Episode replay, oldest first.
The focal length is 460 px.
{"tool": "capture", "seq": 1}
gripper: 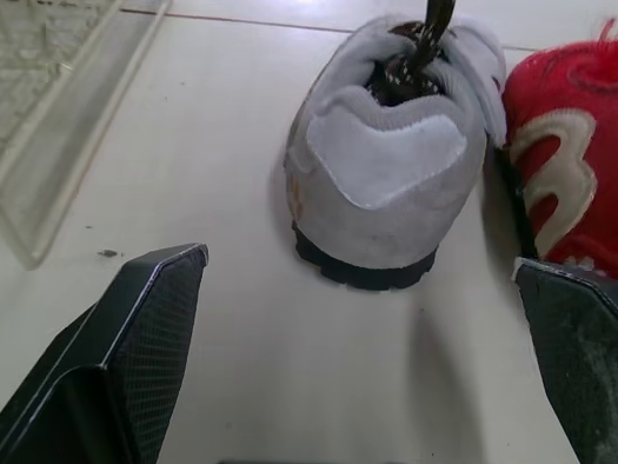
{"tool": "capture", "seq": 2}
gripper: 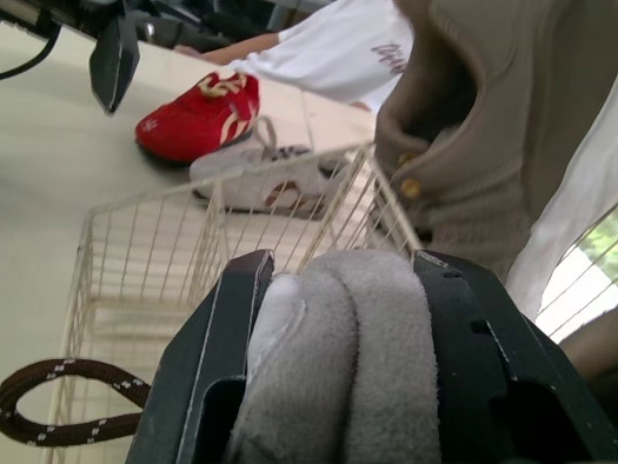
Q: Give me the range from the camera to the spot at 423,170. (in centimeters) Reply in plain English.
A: Its depth is about 19.6 centimeters.
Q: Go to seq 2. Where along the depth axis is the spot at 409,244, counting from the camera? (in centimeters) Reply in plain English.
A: Somewhere near 20.1 centimeters.
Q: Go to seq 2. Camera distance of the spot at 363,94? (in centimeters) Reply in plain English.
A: 86.6 centimeters from the camera.
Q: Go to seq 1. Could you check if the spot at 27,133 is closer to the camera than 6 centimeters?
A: No.
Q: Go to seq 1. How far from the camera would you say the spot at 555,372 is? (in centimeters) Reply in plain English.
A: Estimated at 8.3 centimeters.
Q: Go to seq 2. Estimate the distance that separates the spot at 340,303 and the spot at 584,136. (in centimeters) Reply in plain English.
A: That's roughly 16.6 centimeters.
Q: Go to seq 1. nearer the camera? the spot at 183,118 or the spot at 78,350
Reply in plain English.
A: That would be the spot at 78,350.
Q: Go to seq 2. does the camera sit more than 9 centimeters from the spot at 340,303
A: No.
